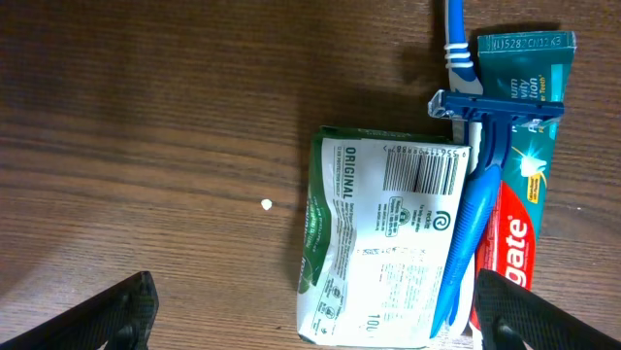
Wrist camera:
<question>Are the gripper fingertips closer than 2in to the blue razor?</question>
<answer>Nope</answer>
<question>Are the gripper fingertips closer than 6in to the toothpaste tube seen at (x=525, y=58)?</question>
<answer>Yep</answer>
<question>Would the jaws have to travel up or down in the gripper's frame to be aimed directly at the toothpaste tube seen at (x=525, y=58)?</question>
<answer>Up</answer>
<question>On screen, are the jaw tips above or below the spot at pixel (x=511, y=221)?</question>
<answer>Below</answer>
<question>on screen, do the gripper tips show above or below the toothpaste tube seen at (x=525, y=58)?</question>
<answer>Below</answer>
